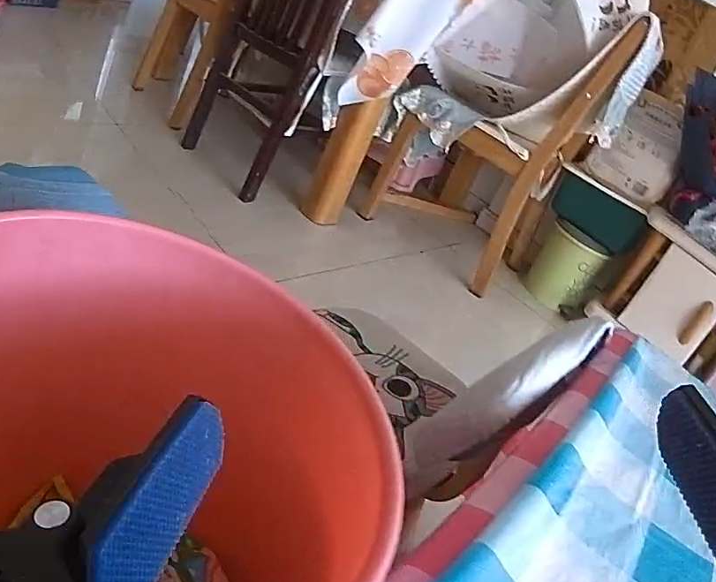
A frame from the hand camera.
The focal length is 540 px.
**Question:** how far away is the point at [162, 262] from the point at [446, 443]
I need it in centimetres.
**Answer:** My estimate is 23.0 centimetres.

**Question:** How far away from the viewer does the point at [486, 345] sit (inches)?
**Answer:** Approximately 51.8 inches.

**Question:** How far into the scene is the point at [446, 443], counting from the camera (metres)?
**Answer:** Roughly 0.368 metres.

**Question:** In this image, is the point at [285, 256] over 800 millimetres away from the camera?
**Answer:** Yes.

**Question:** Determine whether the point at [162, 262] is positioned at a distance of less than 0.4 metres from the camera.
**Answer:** Yes.

